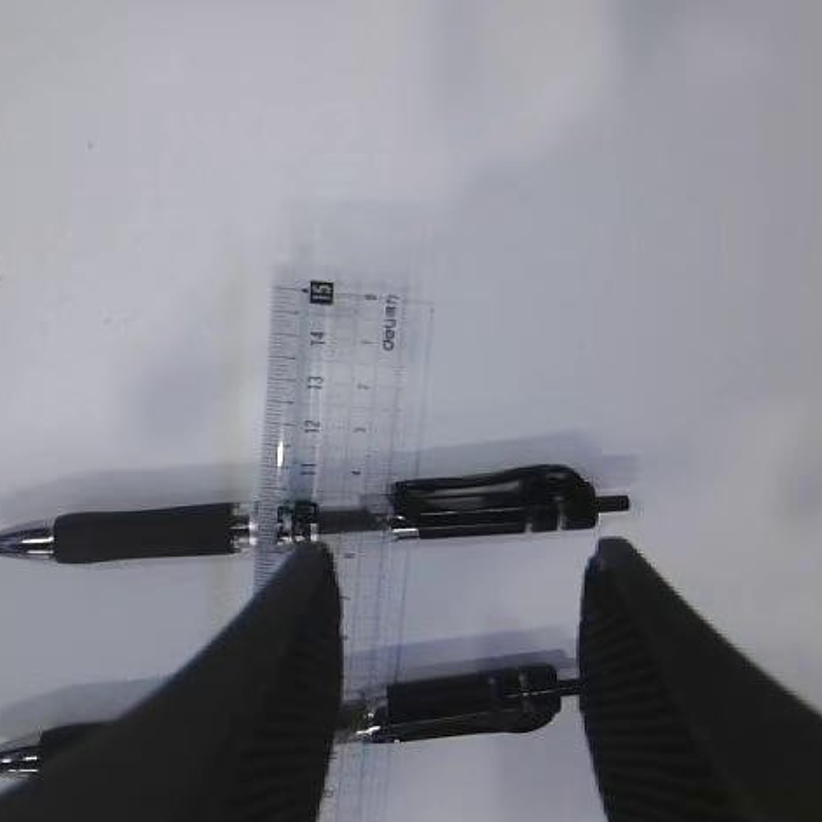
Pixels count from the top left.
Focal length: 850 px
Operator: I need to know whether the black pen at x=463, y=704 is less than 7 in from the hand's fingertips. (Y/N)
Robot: Y
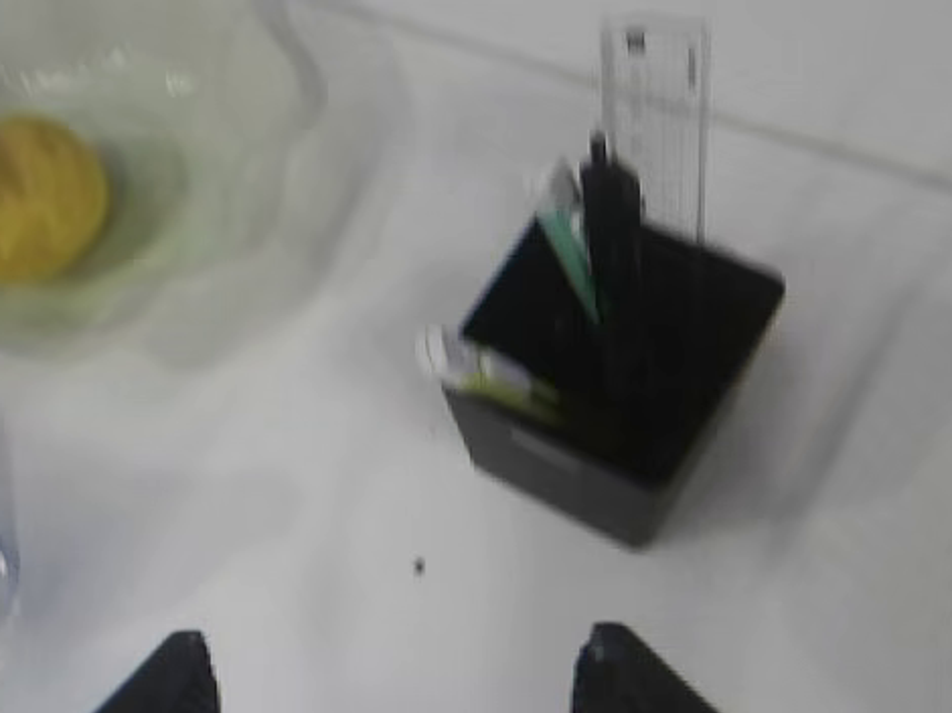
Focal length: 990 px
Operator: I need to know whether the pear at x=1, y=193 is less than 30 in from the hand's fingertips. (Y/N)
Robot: Y
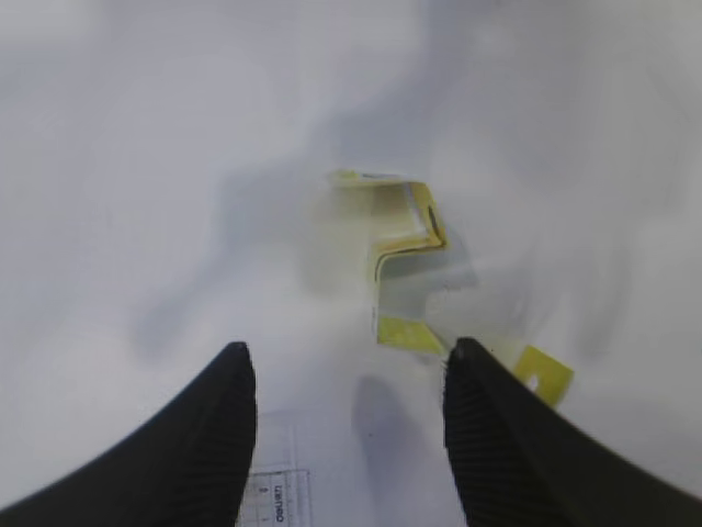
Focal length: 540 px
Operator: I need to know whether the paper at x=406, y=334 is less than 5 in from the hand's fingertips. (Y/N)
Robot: Y
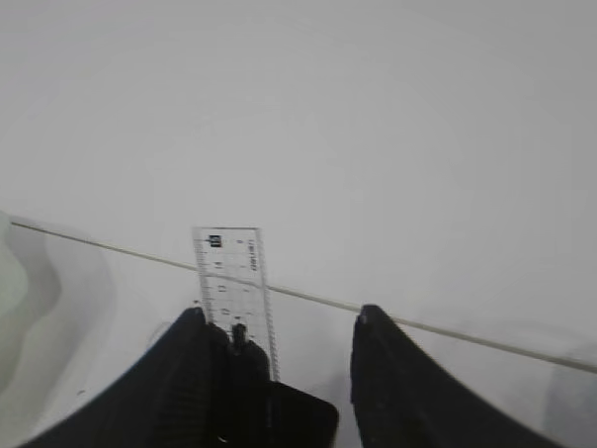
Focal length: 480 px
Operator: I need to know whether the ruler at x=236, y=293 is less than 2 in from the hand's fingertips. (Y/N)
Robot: N
